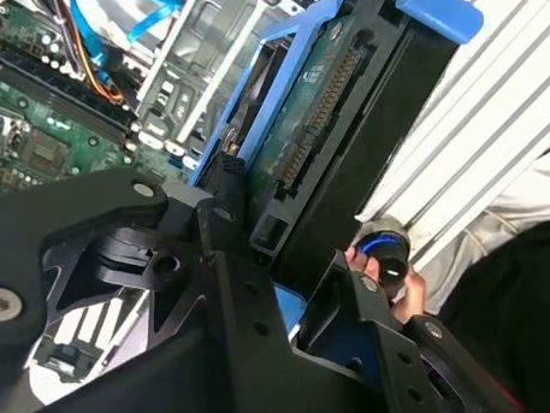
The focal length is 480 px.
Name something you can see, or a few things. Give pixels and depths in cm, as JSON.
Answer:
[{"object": "disk", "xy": [336, 124], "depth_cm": 11.9}]

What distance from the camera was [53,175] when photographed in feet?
1.60

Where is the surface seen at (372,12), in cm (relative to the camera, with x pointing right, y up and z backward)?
(2.3, 4.5, -11.6)

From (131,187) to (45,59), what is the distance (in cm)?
38.3

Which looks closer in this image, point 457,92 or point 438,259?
point 457,92

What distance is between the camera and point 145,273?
0.10 m

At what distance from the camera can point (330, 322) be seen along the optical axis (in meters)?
0.12

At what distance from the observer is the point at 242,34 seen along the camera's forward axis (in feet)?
1.00

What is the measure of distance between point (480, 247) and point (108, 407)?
2.866 ft

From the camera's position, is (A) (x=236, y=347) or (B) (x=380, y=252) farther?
(B) (x=380, y=252)

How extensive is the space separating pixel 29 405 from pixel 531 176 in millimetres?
808

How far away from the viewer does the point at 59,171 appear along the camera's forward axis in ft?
1.59

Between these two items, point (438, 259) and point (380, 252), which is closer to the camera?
point (380, 252)

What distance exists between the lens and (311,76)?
0.462 ft

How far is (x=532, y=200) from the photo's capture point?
793mm

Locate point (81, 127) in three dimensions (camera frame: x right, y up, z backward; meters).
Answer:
(-0.193, 0.079, -0.466)

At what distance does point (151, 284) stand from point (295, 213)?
4.0 cm

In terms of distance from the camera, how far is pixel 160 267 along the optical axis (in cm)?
10.8
